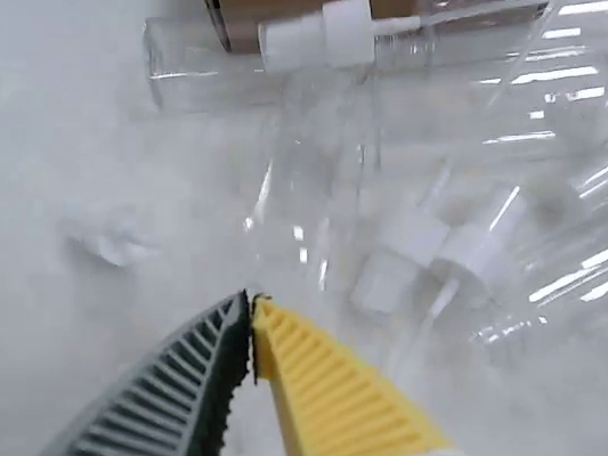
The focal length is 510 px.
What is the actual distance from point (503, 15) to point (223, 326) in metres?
0.211

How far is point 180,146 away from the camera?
229mm

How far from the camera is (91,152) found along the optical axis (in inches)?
9.12

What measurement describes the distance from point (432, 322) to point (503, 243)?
3.8cm

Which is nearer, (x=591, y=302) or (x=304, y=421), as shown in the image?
(x=304, y=421)

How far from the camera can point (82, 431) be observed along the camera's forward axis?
8.3 cm

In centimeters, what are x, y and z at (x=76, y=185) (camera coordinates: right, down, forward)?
(-10.0, -1.9, 22.4)

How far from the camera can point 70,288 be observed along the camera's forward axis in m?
0.204

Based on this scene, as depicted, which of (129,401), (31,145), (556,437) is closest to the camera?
(129,401)

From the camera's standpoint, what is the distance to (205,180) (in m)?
0.220

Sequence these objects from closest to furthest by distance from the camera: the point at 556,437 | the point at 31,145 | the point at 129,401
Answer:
the point at 129,401 → the point at 556,437 → the point at 31,145

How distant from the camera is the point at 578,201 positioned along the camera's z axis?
204mm

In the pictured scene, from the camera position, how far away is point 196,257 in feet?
0.672

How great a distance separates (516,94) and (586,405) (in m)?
0.130

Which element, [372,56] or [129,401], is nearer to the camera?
[129,401]

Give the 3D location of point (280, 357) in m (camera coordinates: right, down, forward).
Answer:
(-0.005, 0.028, 0.110)

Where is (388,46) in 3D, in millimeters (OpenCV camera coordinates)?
(40, -86, 245)

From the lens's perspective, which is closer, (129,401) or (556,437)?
(129,401)

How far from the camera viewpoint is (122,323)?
19.5 cm

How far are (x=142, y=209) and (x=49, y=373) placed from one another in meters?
0.072

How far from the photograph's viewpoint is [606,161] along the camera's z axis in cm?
20.7

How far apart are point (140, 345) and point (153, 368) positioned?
0.097m

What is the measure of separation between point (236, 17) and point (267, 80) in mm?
37
